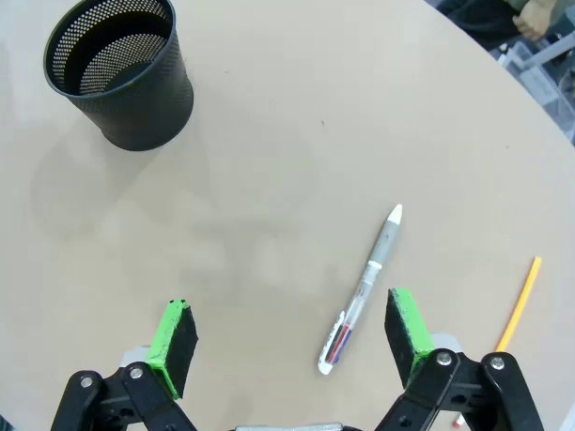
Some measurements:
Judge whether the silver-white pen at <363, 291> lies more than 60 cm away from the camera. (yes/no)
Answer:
No.
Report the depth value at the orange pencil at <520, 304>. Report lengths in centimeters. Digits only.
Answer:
27.4
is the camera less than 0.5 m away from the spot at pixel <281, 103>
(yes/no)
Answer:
Yes.
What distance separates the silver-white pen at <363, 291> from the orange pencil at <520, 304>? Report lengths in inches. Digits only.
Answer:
7.0
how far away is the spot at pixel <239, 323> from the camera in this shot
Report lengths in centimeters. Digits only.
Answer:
23.8
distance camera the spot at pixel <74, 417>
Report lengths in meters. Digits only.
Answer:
0.065
